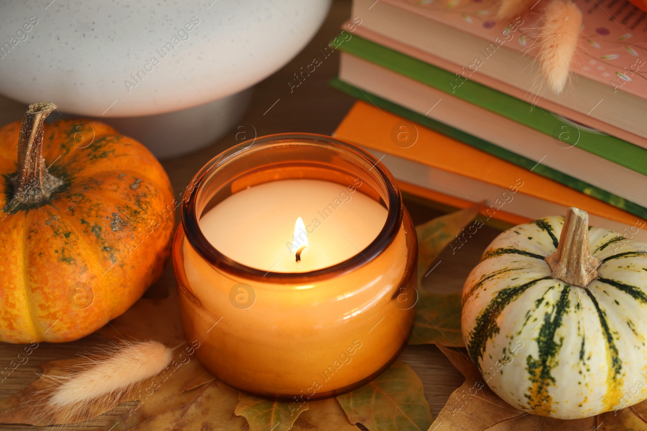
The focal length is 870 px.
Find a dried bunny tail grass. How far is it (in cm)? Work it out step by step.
Pixel: (108, 376)
Opposite edges: (45, 406), (170, 349)
Size in pixels = √((170 - 45)² + (406 - 349)²) = 137 px
True size ≈ 5.4 cm
Distance from the camera = focal length × true size / size in pixels = 870 × 5.4 / 137 = 34.3 cm
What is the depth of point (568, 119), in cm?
37.7
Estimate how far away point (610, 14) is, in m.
0.388
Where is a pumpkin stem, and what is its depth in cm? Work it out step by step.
Pixel: (32, 159)
Opposite edges: (32, 204), (35, 103)
Size in pixels = √((35 - 32)² + (204 - 103)²) = 101 px
True size ≈ 4.0 cm
Distance from the camera = focal length × true size / size in pixels = 870 × 4.0 / 101 = 34.5 cm
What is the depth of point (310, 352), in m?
0.316
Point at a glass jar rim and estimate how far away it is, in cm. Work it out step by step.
Pixel: (289, 276)
Opposite edges: (180, 218), (402, 209)
Size in pixels = √((402 - 180)² + (218 - 209)²) = 222 px
True size ≈ 8.1 cm
Distance from the camera = focal length × true size / size in pixels = 870 × 8.1 / 222 = 31.7 cm
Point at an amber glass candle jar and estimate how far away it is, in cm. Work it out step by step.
Pixel: (297, 304)
Opposite edges: (278, 135), (312, 397)
Size in pixels = √((312 - 278)² + (397 - 135)²) = 264 px
True size ≈ 9.8 cm
Distance from the camera = focal length × true size / size in pixels = 870 × 9.8 / 264 = 32.3 cm
